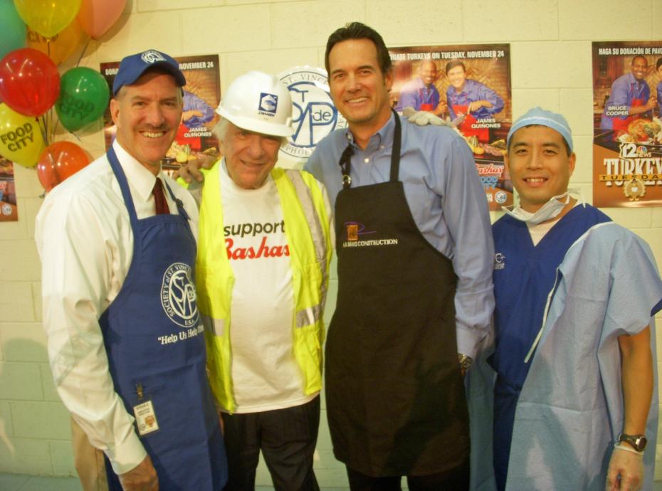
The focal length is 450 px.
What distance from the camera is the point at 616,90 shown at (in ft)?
7.66

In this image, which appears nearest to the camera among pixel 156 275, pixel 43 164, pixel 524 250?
pixel 156 275

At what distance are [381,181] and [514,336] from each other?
64 centimetres

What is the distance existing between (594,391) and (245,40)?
223 cm

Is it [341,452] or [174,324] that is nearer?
[174,324]

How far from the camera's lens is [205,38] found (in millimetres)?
2404

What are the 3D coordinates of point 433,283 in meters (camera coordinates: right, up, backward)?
(0.33, -0.12, -1.43)

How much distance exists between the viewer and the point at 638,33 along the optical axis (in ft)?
7.62

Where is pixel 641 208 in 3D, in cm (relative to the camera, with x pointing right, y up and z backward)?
(166, 20, -238)

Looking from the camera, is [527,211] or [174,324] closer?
[174,324]

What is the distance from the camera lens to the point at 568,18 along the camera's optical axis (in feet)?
7.57

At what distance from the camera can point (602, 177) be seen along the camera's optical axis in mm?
2371

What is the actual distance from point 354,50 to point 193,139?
133 centimetres

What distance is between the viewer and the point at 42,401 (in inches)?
105

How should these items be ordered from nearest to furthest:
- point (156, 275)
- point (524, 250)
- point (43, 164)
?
point (156, 275) → point (524, 250) → point (43, 164)

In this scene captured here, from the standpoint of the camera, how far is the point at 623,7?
231 centimetres

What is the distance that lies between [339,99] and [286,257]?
552 millimetres

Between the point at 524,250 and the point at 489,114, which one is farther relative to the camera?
the point at 489,114

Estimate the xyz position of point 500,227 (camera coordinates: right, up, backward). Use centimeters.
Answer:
(58, 6, -154)

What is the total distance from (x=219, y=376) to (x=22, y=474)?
217 cm

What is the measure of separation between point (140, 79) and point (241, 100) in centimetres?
30

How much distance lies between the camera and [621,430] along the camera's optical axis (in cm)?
127

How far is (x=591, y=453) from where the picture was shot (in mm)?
1270
